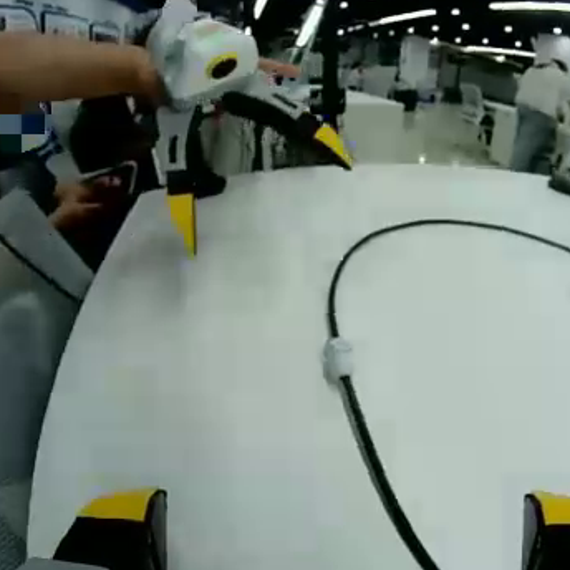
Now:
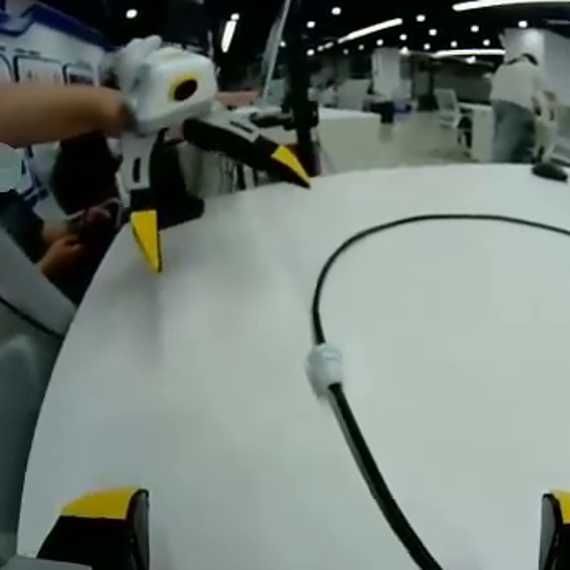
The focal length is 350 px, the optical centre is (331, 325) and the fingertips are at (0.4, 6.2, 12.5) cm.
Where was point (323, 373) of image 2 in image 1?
[335, 364]
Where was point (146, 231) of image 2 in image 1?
[183, 215]
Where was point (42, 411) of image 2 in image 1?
[57, 378]
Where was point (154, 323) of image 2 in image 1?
[176, 296]
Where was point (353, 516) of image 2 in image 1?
[355, 508]
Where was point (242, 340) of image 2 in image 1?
[261, 320]
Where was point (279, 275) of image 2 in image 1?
[296, 264]
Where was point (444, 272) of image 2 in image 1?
[454, 273]
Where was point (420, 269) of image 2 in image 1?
[431, 268]
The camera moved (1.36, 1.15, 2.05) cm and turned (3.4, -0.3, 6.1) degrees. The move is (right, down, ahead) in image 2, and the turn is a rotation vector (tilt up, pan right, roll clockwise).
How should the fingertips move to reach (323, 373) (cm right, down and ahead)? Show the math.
Same point in image 1: (335, 364)
Lens distortion: small
Corrected for the turn = (335, 364) rotated by (-3.4, 0.3, -6.1) degrees = (342, 384)
Disparity in x = 342 - 323 = 19 px
Pixels from centre = 342 - 331 = 11 px
Depth = (focal length * move right - pixels from centre * move ahead) / disparity = (350 * 1.36 - 11 * 2.05) / 19 = (476 - 22.55) / 19 = 453.45 / 19 = 23.9 cm
Right of the camera = (x - centre x) * depth / focal length = (323 - 331) * 23.9 / 350 = -0.5 cm
Down from the camera = (y - centre y) * depth / focal length = (373 - 325) * 23.9 / 350 = 3.3 cm
From the fingertips = (right, down, depth) - fingertips = (-0.5, 3.3, 23.9) - (0.4, 6.2, 12.5) = (-0.9, -2.9, 11.4) cm
Between the fingers? no
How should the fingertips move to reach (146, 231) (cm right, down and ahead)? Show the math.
Same point in image 1: (183, 215)
Lens distortion: too large to triangulate
Estimated depth ~ 23.1 cm
Right of the camera ~ -13.9 cm
Down from the camera ~ -7.1 cm
From the fingertips = (right, down, depth) - fingertips = (-13.9, -7.1, 23.1) - (0.4, 6.2, 12.5) = (-14.3, -13.3, 10.6) cm
Between the fingers? no
